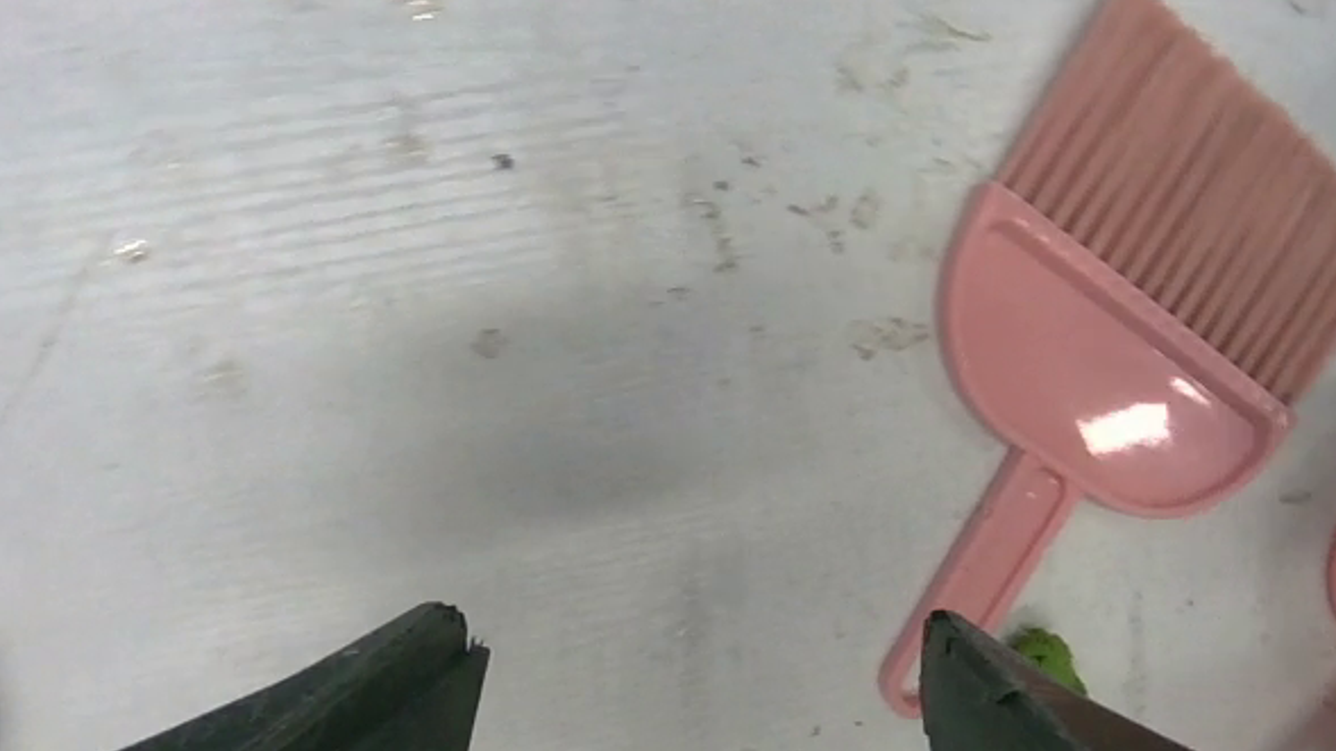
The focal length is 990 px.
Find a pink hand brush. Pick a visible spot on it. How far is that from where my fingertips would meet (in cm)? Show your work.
Where the fingertips would meet: at (691, 625), depth ≈ 14.9 cm
Pink hand brush: at (1173, 250), depth ≈ 27.1 cm
Ahead = object depth - fingertip depth = 27.1 - 14.9 = 12.2 cm
Right of the fingertips ≈ 13.0 cm
Down from the fingertips ≈ -9.0 cm
Total distance = √(ahead² + right² + down²) = √(12.2² + 13.0² + (-9.0)²) = 20.0 cm
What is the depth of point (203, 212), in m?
0.21
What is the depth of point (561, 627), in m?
0.25
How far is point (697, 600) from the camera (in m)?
0.26
